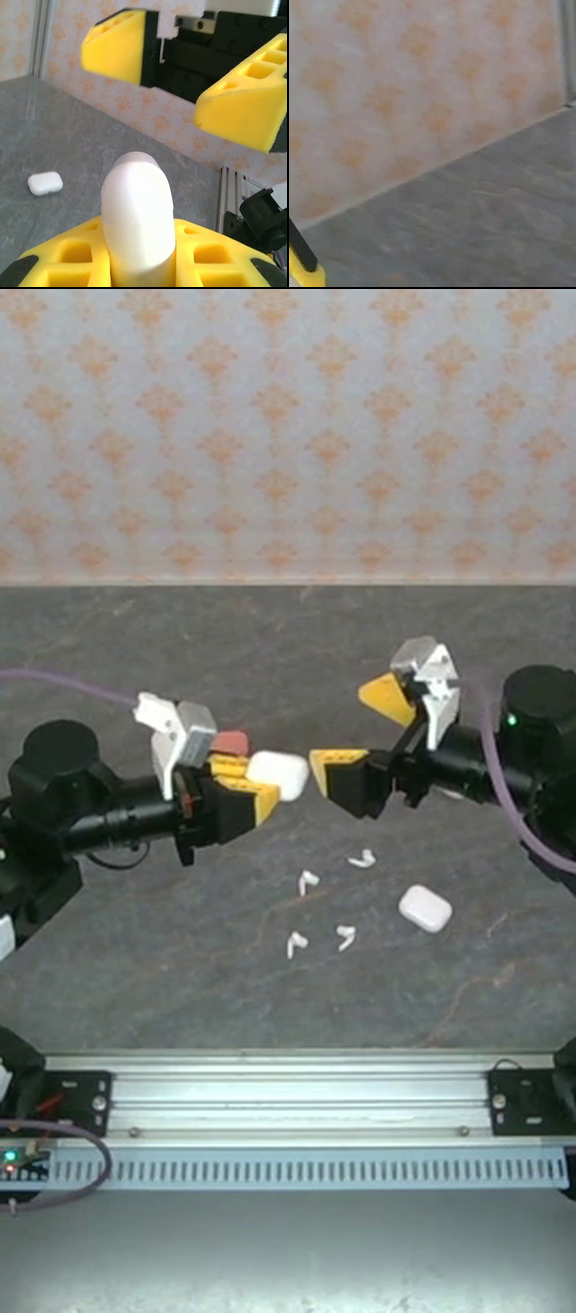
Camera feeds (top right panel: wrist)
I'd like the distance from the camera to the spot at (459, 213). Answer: 26.5 in
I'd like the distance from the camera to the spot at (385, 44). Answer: 30.4 in
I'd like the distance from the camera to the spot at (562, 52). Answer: 35.3 in
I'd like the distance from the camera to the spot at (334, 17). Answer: 28.7 in
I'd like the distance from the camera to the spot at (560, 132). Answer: 31.0 in
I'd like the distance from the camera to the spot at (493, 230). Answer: 24.7 in
